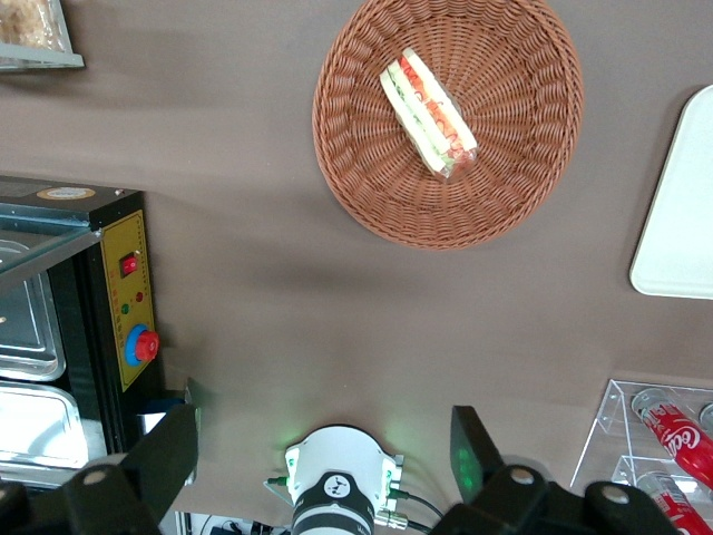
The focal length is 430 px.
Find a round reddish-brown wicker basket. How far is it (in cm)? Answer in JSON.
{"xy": [501, 166], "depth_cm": 53.2}
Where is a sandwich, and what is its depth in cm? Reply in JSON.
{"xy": [429, 110], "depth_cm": 43.9}
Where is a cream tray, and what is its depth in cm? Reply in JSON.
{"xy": [679, 223], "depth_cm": 55.7}
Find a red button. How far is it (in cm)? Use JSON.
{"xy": [129, 264], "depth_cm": 56.9}
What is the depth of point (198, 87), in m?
0.530
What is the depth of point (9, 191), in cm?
52.4
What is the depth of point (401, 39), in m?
0.486
